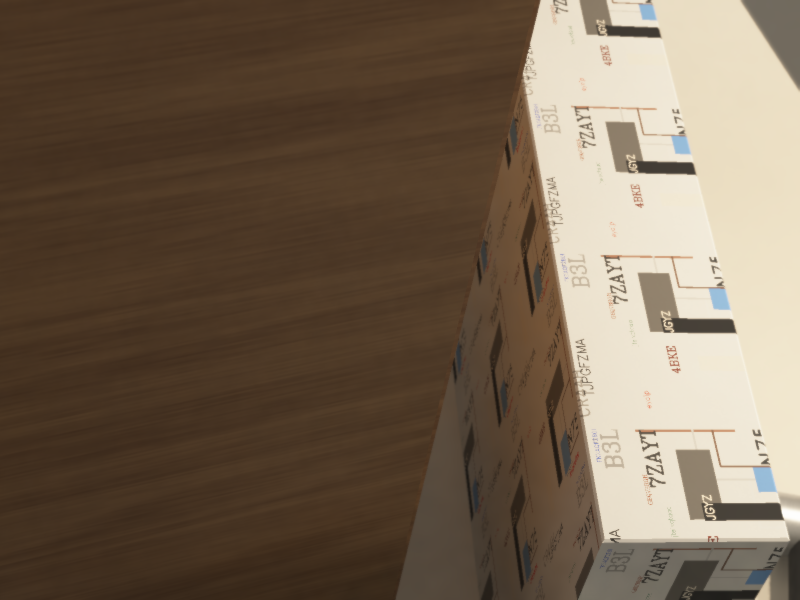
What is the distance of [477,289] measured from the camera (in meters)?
0.701

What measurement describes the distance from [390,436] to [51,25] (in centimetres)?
19.4

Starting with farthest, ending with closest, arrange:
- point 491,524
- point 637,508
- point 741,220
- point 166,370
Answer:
point 741,220 → point 491,524 → point 637,508 → point 166,370

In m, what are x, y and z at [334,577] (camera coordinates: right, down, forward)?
(-0.021, 0.089, 0.525)

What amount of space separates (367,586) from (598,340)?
11.1 cm

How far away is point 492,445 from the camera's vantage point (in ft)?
2.180

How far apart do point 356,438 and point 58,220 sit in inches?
5.49

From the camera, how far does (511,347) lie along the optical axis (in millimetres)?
630

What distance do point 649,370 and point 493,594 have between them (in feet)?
0.524

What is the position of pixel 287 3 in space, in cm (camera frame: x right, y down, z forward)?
(-2.2, -5.8, 32.3)

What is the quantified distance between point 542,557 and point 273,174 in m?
0.255

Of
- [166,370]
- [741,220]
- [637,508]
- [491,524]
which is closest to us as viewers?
[166,370]

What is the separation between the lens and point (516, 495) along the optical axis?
0.618 metres

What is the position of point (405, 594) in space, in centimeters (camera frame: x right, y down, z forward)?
(0.2, 12.3, 68.6)

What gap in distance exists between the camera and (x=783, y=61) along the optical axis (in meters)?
2.019

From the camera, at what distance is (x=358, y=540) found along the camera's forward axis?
51.1 centimetres

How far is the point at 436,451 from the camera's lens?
73.2cm

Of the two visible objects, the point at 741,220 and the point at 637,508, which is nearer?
the point at 637,508

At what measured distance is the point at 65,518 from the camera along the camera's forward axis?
44.3cm

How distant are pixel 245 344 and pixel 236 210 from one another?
0.170 feet

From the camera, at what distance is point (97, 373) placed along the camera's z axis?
397 millimetres

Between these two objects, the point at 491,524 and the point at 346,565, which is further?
the point at 491,524

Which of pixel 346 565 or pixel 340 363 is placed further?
pixel 346 565
